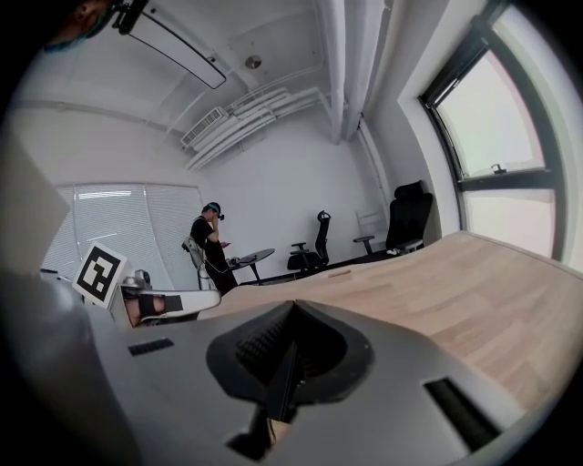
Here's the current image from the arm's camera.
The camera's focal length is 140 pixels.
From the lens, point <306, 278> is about 67 centimeters away.
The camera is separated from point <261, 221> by 238 centimeters.
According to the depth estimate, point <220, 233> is 261 centimeters from the camera.
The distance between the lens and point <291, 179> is 218 centimeters.
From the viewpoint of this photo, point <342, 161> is 197 centimeters away.
